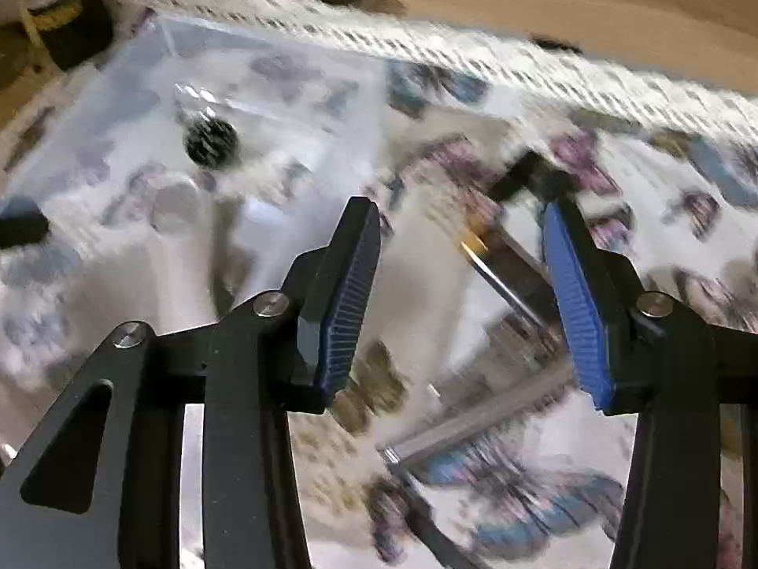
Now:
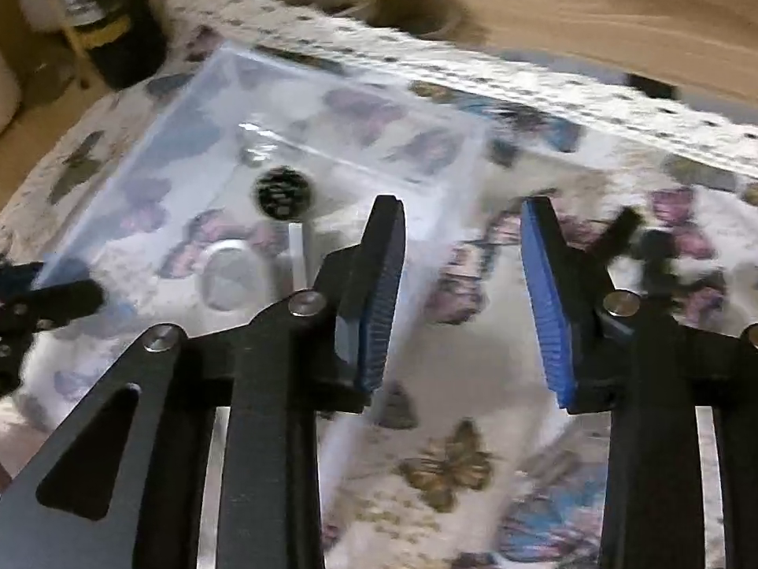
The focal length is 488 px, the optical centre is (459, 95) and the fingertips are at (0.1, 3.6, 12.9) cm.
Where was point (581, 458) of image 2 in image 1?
[488, 380]
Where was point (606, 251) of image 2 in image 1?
[507, 189]
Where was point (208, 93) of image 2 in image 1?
[148, 63]
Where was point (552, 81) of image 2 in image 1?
[461, 44]
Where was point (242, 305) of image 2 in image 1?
[176, 239]
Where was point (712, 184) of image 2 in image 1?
[616, 130]
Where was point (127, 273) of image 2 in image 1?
[72, 222]
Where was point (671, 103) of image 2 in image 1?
[573, 59]
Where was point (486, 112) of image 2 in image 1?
[398, 71]
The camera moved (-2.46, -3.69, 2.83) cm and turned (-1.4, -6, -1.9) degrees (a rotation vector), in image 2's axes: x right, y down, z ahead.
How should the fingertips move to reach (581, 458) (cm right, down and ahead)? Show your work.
Same point in image 1: (488, 380)
Lens distortion: too large to triangulate
Depth: about 17.3 cm
Right of the camera: about 5.6 cm
Down from the camera: about 16.7 cm
Offset = (right, down, depth) - fingertips = (5.6, 16.7, 17.3) - (0.1, 3.6, 12.9) = (5.5, 13.1, 4.4) cm
Between the fingers? no
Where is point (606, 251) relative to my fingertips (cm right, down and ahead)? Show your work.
Same point in image 1: (507, 189)
Lens distortion: too large to triangulate
Depth: about 25.3 cm
Right of the camera: about 8.2 cm
Down from the camera: about 8.7 cm
Offset = (right, down, depth) - fingertips = (8.2, 8.7, 25.3) - (0.1, 3.6, 12.9) = (8.1, 5.1, 12.4) cm
Between the fingers? no
